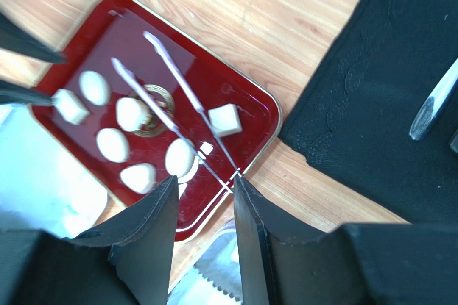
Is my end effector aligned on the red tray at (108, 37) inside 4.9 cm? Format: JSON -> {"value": false}
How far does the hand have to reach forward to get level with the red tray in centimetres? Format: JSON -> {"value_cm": 20.8}
